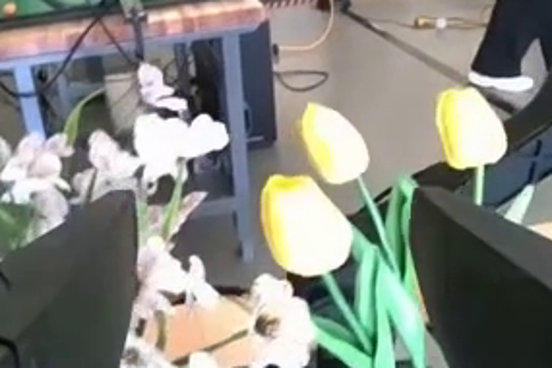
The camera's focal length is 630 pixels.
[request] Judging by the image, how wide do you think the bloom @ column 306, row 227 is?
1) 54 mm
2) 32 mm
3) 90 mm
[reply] 2
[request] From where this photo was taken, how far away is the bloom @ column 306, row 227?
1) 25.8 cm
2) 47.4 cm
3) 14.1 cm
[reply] 1
